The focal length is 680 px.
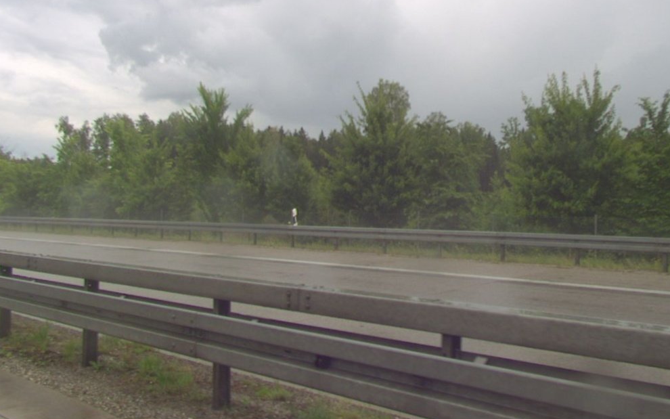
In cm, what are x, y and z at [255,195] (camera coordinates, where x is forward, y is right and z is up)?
(2868, -333, 57)

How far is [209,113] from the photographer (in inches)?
1208

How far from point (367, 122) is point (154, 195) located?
553 inches

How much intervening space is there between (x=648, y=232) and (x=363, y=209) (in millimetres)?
9809

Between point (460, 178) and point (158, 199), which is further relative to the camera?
point (158, 199)

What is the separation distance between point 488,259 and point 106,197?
24510 mm

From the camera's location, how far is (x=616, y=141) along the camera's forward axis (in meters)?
17.8

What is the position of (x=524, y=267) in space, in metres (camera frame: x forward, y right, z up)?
(16.14, 4.57, -1.36)

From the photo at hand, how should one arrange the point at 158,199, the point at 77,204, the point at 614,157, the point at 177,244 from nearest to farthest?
the point at 614,157 < the point at 177,244 < the point at 158,199 < the point at 77,204

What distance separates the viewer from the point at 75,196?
3911 cm

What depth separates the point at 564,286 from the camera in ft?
41.3

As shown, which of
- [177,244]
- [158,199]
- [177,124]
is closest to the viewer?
[177,244]

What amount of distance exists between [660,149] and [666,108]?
109cm

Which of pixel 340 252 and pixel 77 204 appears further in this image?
pixel 77 204

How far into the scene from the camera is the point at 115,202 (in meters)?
36.2

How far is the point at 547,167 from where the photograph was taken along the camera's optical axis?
1969 centimetres

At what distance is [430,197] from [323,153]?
13.9 feet

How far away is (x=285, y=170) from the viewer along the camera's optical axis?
27.9m

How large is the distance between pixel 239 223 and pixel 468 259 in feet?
44.5

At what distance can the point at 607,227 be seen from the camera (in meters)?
18.7

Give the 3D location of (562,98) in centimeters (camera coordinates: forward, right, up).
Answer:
(1971, 675, 320)

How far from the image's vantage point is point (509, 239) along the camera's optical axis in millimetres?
17058
